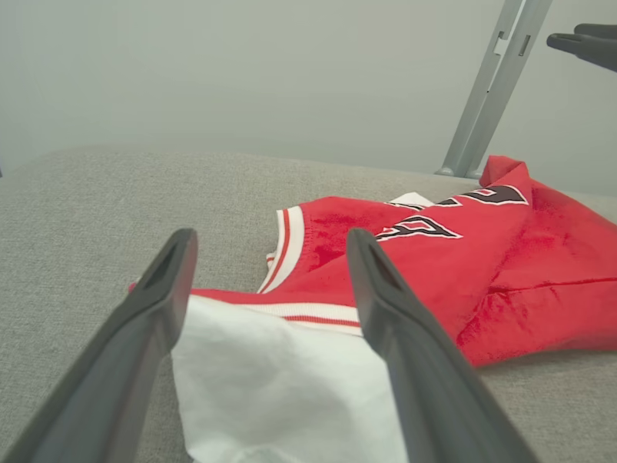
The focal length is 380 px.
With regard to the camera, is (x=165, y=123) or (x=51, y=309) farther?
(x=165, y=123)

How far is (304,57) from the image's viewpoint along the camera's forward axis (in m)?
0.67

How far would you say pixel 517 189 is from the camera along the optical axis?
0.32 metres

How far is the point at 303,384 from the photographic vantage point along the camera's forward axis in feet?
0.48

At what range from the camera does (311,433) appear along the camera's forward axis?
15.2cm

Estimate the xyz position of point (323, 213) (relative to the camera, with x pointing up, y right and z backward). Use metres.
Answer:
(0.012, 0.010, -0.255)

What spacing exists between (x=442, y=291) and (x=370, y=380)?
80 mm

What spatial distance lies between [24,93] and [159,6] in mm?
330

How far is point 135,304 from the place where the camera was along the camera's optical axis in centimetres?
7.5

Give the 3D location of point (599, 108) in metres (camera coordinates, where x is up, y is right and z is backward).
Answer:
(0.233, 0.546, -0.753)

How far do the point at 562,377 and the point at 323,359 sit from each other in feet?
0.58

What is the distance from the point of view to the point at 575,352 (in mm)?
257

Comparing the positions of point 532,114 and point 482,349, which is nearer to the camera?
point 482,349

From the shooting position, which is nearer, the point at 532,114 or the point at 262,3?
the point at 262,3

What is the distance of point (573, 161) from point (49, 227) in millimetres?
932

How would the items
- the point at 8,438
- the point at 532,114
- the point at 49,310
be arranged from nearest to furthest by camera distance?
the point at 8,438
the point at 49,310
the point at 532,114

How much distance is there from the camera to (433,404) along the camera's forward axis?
2.57 inches

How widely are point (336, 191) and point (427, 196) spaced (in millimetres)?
97

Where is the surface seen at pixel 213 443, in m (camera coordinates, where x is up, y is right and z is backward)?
(-0.089, -0.039, -0.155)

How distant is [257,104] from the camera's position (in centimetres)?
71.0

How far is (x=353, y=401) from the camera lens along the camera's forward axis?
14.9 centimetres

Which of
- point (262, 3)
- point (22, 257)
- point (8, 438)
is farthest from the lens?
point (262, 3)

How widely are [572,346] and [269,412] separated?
7.29 inches
